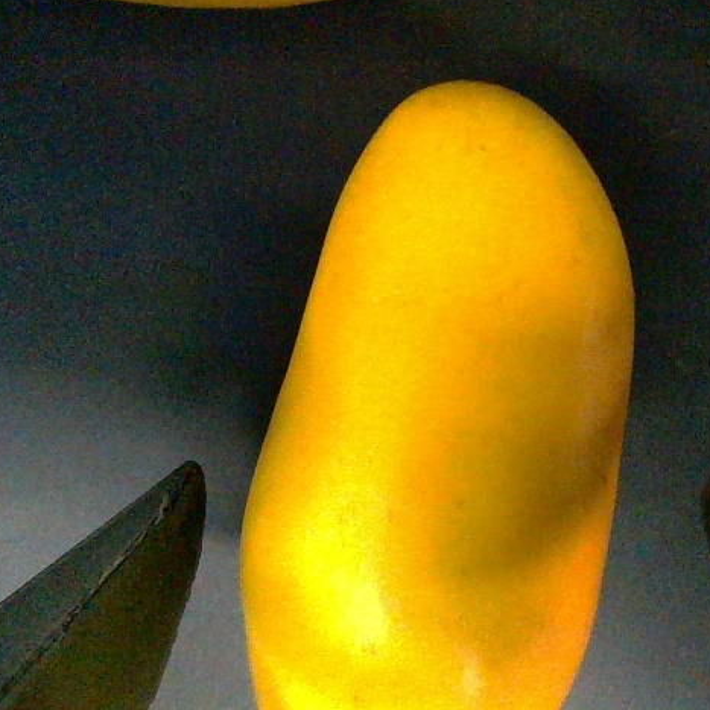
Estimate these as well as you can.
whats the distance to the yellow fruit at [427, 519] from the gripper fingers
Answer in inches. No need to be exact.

1 in

